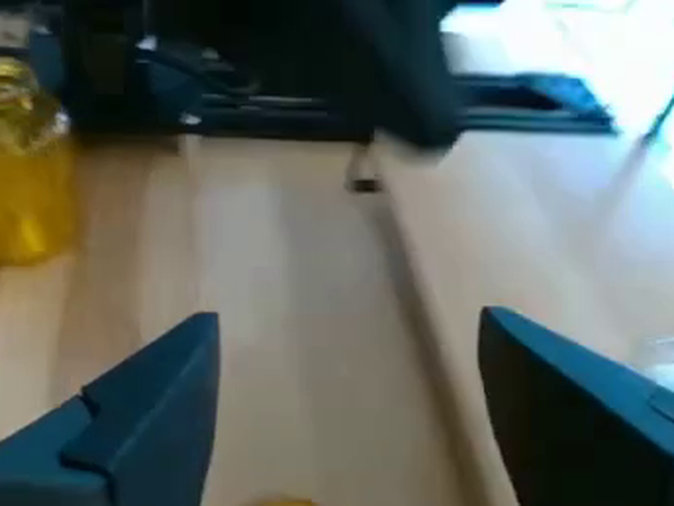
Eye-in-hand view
[request] farther from camera: the surface at <578, 467> than the surface at <230, 428>?
1: No
2: Yes
[reply] 1
[request] Tell me if the surface at <53, 448> is nearer to the camera than 2cm.
1: Yes
2: No
[reply] 2
[request] how far apart the surface at <53, 448> and the surface at <261, 336>
1: 3cm
2: 27cm
3: 6cm
4: 13cm
[reply] 2
